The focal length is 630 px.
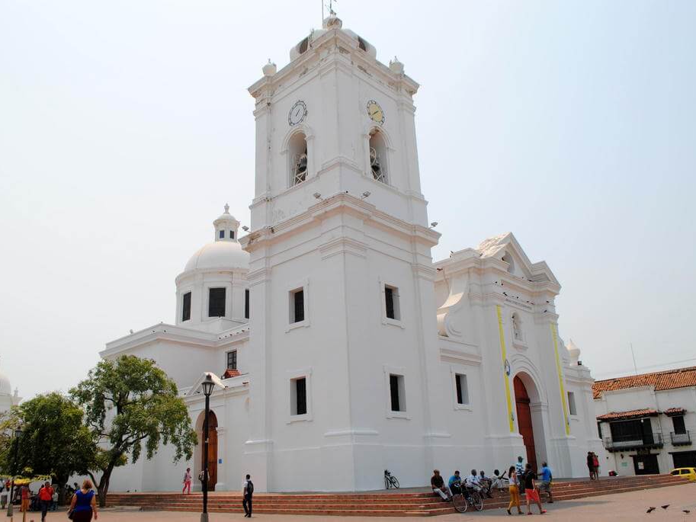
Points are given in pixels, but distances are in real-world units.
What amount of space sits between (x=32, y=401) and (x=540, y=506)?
687 inches

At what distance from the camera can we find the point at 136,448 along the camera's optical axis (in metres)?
22.8

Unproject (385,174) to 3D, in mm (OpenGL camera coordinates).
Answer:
(1444, 3365, -24569)

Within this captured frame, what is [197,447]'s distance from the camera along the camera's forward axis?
89.4ft

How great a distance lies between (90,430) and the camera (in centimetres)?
2359

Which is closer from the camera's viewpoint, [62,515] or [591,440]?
[62,515]

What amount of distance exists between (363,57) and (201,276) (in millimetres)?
17944

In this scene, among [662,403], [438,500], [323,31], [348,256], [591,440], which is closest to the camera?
[438,500]

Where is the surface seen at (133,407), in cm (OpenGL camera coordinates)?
(-771, -525, -2265)

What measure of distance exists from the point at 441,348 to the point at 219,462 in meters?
10.2

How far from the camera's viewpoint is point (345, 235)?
20.7 meters

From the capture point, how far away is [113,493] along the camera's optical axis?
27.4 meters

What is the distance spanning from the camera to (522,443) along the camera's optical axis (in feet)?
80.5

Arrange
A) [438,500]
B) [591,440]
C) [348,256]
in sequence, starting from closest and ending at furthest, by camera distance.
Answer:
[438,500], [348,256], [591,440]

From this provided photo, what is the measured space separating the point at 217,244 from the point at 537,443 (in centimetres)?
2159

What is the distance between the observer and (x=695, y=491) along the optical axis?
75.9 feet

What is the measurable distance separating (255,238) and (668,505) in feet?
50.6

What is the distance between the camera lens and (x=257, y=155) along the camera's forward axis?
2536 cm

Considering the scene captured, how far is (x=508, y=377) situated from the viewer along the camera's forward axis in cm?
2576

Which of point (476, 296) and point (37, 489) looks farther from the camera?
point (37, 489)

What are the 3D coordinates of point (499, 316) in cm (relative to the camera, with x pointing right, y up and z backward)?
(632, -232, -2653)

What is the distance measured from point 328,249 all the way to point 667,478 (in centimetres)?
1952

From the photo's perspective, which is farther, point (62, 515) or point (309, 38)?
point (309, 38)
